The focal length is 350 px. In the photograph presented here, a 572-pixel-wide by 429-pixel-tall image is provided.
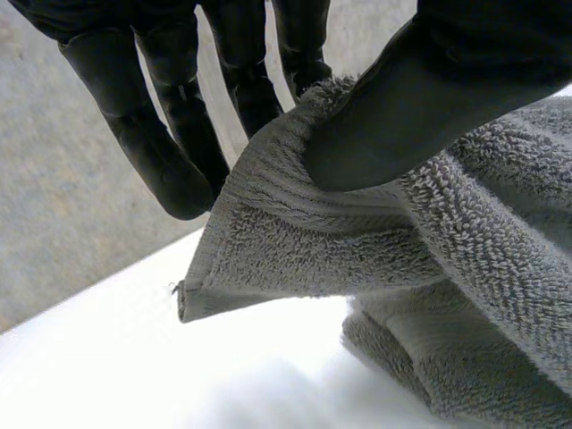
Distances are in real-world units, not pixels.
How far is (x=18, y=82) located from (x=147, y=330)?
42.8cm

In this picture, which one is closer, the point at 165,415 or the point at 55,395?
the point at 165,415

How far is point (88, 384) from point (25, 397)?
9.0 centimetres

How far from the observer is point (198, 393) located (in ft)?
1.000

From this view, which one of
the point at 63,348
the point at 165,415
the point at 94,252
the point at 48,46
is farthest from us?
the point at 94,252

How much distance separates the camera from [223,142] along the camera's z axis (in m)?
0.700

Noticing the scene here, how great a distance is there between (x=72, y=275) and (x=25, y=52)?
364 mm

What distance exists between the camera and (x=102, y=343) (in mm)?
439

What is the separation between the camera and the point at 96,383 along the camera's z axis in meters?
0.370

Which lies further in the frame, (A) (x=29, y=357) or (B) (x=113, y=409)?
(A) (x=29, y=357)

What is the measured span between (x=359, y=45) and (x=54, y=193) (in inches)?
27.42

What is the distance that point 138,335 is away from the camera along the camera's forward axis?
42.6 centimetres

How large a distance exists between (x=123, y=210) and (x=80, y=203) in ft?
0.226

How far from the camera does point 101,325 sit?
483 millimetres

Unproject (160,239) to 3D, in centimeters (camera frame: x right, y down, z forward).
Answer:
(-24.3, 4.2, 67.4)

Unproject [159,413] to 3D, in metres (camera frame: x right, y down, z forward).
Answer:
(-0.110, 0.169, 0.300)

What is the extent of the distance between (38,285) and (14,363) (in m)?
0.153

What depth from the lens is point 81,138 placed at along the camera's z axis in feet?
1.906

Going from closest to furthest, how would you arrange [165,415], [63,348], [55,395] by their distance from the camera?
[165,415] → [55,395] → [63,348]

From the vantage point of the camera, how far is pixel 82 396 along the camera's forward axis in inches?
14.09

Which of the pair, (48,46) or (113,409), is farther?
(48,46)

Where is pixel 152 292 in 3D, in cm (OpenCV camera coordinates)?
(-19.9, 11.2, 51.8)

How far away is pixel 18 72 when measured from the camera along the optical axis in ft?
1.724
